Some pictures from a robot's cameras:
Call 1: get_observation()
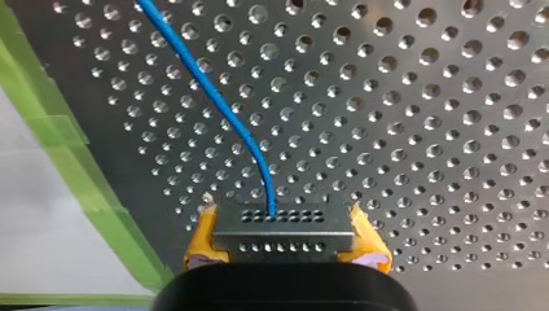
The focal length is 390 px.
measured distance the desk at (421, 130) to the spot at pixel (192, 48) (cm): 13.9
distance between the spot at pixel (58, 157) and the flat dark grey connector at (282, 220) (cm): 23.9
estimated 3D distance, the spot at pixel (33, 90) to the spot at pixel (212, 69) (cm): 13.1
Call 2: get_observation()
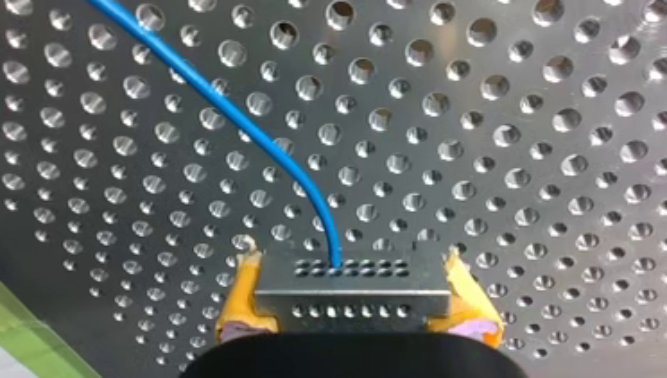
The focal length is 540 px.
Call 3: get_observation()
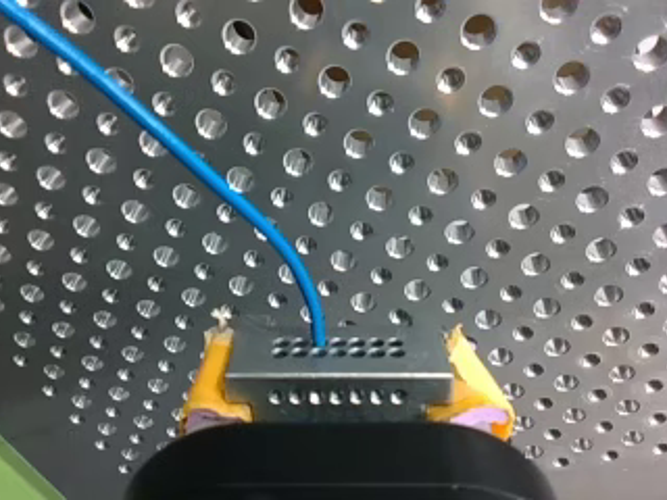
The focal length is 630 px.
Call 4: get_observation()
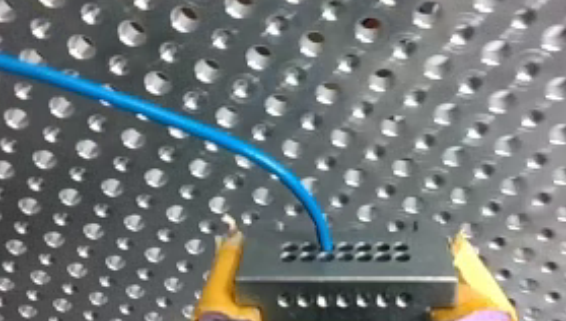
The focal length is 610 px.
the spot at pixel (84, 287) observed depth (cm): 30.3
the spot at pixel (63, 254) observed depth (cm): 29.1
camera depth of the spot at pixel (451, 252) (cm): 12.5
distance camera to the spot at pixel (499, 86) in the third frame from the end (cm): 18.4
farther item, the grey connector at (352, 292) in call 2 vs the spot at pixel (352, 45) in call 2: spot at pixel (352, 45) in call 2
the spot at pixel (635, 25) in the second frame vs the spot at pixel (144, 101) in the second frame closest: spot at pixel (635, 25) in the second frame
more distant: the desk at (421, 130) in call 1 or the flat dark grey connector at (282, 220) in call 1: desk
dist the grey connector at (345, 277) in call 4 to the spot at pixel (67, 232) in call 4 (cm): 19.6
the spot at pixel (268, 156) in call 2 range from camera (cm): 21.2
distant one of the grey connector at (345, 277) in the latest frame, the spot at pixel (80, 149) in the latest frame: spot at pixel (80, 149) in the latest frame
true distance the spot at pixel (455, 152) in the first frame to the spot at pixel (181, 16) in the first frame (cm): 17.4
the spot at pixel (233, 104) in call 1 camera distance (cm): 23.9
